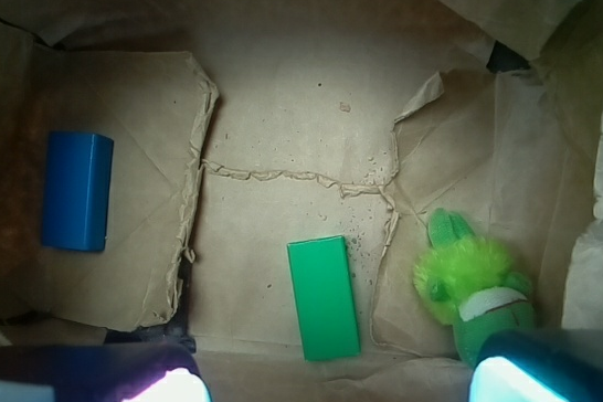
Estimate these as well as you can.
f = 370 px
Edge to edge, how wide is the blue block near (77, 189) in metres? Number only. 0.035
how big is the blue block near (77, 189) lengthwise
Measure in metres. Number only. 0.065
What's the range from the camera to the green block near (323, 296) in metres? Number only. 0.192
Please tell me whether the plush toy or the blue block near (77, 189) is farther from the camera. blue block
